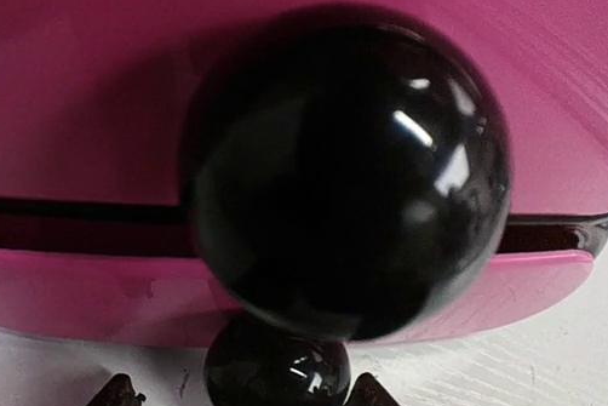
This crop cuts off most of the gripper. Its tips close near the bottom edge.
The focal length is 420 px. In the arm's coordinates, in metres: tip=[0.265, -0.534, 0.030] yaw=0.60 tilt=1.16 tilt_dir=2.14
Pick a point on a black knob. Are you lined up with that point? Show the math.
Black knob: pixel (277, 384)
Where the gripper would land if lowered vertically: (244, 397)
Error right in the image ≈ 0.005 m
Error up in the image ≈ -0.002 m
Image right, in the arm's axes = (cos(yaw), sin(yaw)) = (cos(0.60), sin(0.60)) = (0.825, 0.565)
Image up, in the arm's axes = (-sin(yaw), cos(yaw)) = (-0.565, 0.825)
Move = error right × image right + error up × image up = 0.005 × (0.825, 0.565) + (-0.002) × (-0.565, 0.825) = (0.005, 0.001) m
Target = tip + move = (0.265, -0.534) + (0.005, 0.001) = (0.270, -0.533) m
Length of the move = √(0.005² + 0.001²) = 0.005 m
Lined up (within 0.02 m)? 0.005 < 0.02, so yes
